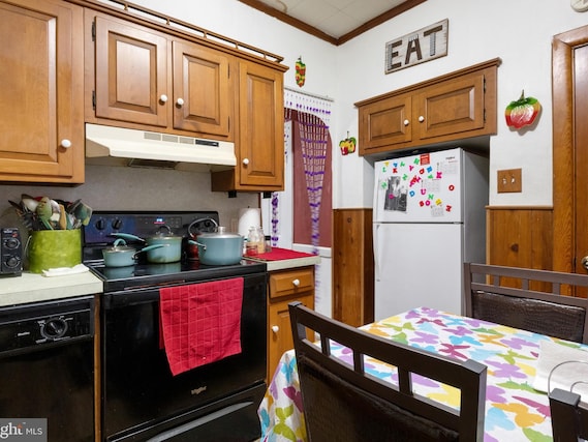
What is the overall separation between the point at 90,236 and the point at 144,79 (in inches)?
34.4

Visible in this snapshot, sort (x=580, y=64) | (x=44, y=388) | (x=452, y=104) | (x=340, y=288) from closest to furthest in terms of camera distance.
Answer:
(x=44, y=388) → (x=580, y=64) → (x=452, y=104) → (x=340, y=288)

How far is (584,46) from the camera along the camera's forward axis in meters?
1.80

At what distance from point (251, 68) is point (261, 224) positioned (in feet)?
3.56

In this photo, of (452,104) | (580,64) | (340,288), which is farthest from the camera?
(340,288)

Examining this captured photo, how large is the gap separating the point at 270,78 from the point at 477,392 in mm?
2205

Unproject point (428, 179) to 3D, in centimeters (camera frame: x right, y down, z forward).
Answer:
(95, -29, 239)

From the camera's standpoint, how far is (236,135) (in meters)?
2.13

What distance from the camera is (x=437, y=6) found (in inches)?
96.6

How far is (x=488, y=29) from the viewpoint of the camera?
7.17 ft

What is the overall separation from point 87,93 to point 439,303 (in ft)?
7.77

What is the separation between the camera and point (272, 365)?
1.94 meters

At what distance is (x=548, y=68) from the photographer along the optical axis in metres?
1.93

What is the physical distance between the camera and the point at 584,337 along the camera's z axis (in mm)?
1140

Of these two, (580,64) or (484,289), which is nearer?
(484,289)

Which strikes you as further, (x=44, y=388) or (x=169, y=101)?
(x=169, y=101)

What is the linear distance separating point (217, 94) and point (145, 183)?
700mm

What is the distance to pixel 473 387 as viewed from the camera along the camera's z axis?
438mm

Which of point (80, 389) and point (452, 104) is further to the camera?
point (452, 104)

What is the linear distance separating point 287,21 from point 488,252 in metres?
2.32

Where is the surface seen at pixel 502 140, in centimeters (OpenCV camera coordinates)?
(132, -51, 212)

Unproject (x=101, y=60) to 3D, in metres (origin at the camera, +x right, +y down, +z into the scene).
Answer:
(-0.92, -0.77, 1.69)

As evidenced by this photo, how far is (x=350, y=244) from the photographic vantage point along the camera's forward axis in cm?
302
